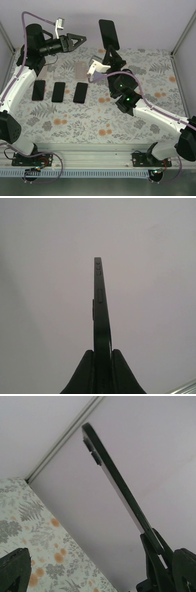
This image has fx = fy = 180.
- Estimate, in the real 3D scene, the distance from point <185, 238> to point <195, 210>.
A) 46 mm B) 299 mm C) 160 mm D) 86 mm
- D
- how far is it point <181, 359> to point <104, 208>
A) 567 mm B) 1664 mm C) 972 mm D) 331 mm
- A
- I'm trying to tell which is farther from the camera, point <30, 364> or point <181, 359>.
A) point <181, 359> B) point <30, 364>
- A
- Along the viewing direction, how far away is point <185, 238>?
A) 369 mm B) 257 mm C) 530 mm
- C
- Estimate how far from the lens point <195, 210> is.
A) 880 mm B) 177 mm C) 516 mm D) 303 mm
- C
